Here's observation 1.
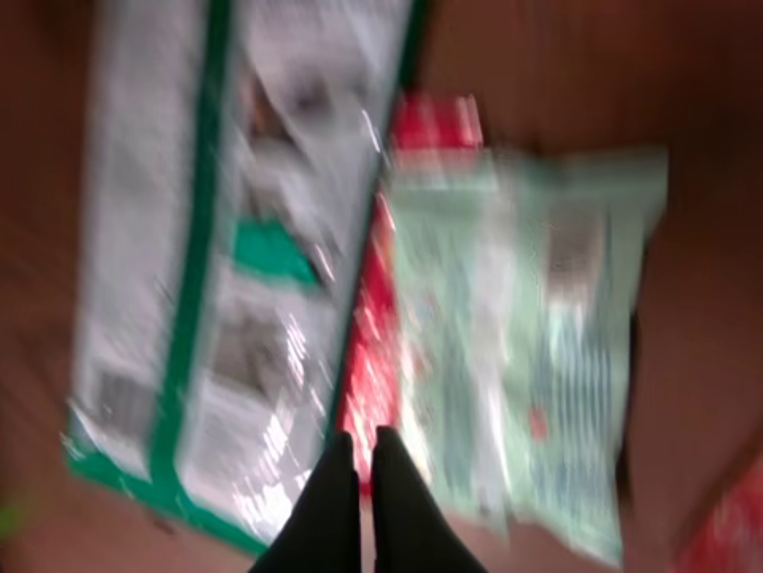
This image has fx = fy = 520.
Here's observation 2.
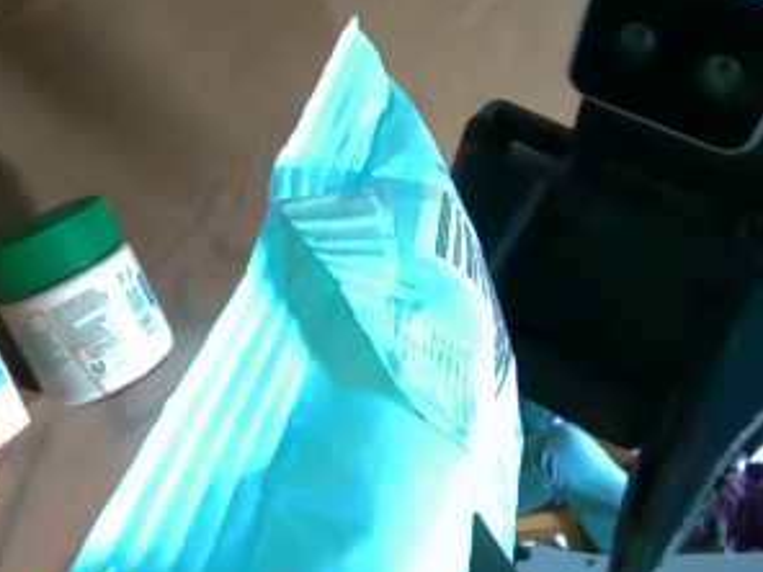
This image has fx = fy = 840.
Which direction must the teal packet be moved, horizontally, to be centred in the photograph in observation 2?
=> right
